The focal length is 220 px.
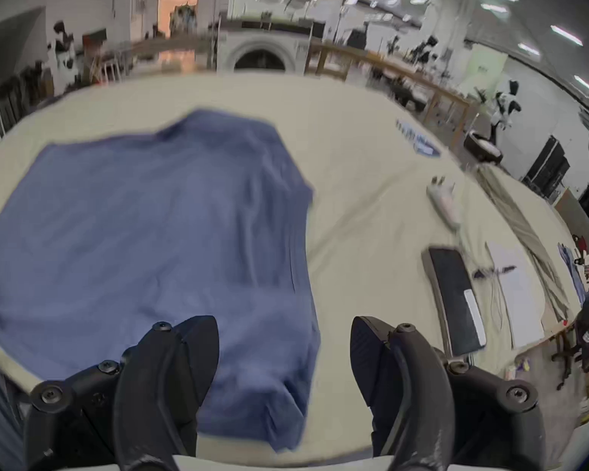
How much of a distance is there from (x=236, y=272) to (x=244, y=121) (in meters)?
0.30

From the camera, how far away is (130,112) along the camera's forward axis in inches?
16.63

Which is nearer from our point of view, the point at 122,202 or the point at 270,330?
the point at 270,330

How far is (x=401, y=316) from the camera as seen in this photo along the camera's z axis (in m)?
0.22

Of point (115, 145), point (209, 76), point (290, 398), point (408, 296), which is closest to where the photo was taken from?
point (290, 398)

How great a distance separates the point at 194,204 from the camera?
0.890ft

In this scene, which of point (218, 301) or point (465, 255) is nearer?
point (218, 301)

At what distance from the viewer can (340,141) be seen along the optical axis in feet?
1.46

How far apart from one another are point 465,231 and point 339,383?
34.9 centimetres

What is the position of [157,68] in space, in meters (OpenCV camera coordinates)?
(-1.223, -1.499, 1.275)

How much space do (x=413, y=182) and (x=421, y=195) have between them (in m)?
0.04

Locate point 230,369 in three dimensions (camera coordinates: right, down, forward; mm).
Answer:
(-55, 121, 164)

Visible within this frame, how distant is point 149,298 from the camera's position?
7.45 inches

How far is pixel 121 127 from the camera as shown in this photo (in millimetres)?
366

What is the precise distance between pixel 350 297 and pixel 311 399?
0.379 feet

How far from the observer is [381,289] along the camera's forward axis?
0.795 ft

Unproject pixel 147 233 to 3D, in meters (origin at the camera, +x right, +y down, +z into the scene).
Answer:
(-0.188, 0.000, 0.235)

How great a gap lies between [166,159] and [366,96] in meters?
0.87

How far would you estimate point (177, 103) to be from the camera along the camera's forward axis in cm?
46.9

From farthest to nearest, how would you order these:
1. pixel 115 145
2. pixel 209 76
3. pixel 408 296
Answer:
pixel 209 76 > pixel 115 145 > pixel 408 296

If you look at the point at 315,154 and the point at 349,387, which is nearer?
the point at 349,387

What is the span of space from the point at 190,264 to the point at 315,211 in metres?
0.18

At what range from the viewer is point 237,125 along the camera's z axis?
36.1 cm
